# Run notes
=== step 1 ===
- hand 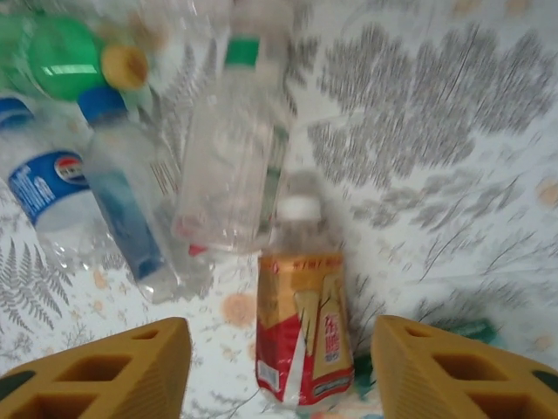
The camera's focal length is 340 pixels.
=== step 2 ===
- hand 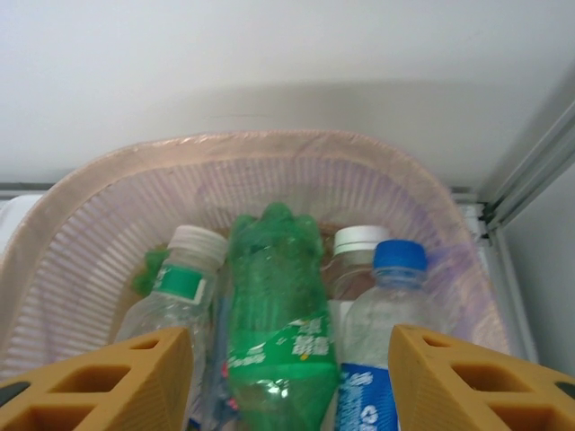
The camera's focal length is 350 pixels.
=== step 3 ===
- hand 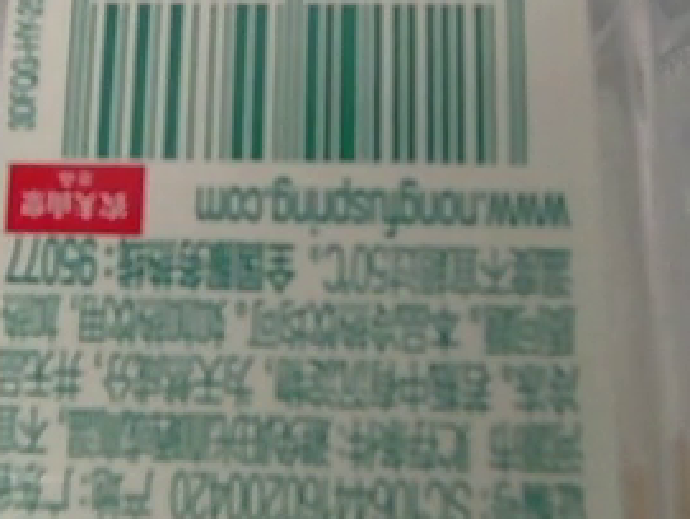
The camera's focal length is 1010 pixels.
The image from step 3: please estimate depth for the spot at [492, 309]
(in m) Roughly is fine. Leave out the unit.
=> 0.07
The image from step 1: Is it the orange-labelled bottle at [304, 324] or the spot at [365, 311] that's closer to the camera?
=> orange-labelled bottle at [304, 324]
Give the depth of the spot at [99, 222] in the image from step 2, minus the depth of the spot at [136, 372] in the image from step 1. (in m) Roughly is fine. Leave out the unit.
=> 0.15
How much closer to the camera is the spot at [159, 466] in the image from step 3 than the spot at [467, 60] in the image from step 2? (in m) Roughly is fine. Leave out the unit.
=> 0.30
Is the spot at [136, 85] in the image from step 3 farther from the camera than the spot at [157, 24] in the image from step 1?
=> No.
